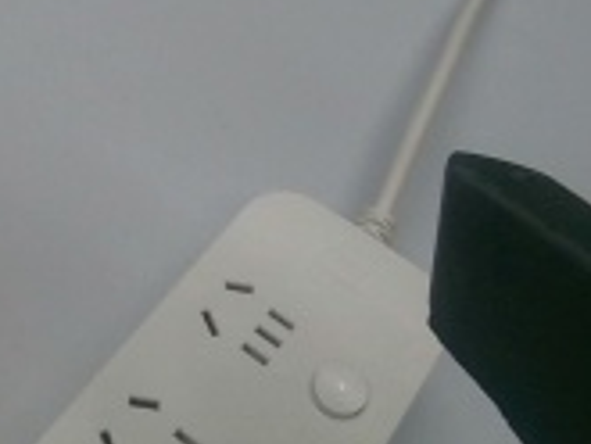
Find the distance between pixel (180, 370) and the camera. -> That's 20.1 centimetres.
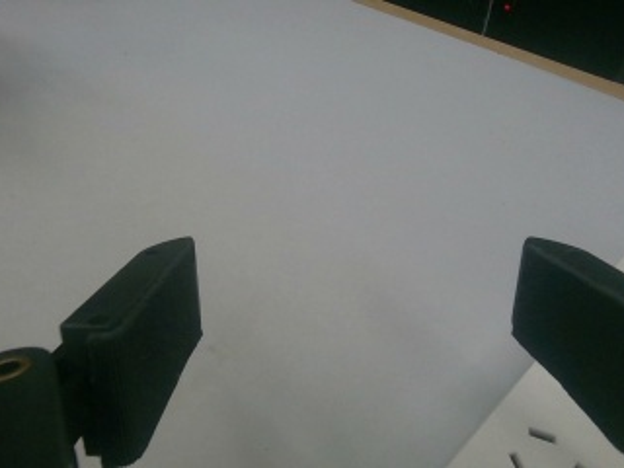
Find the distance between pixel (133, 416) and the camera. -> That's 6.4 centimetres.
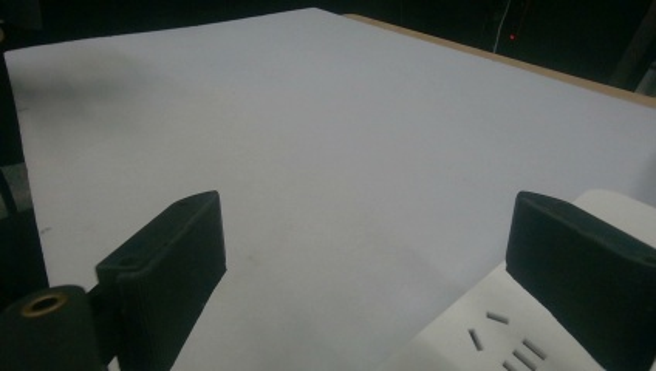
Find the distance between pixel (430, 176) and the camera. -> That's 24.3 centimetres.
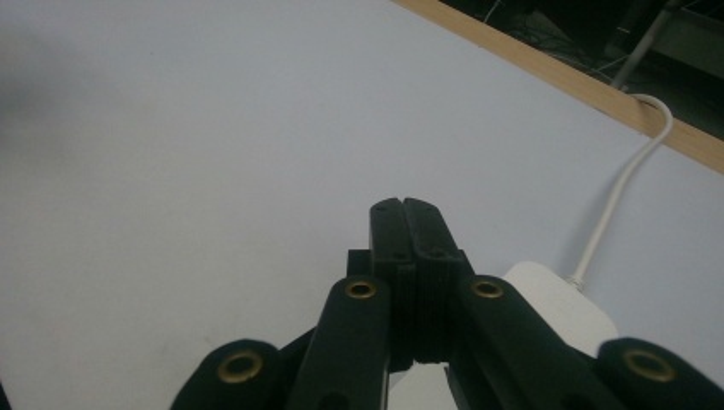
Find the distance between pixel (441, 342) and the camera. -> That's 7.7 centimetres.
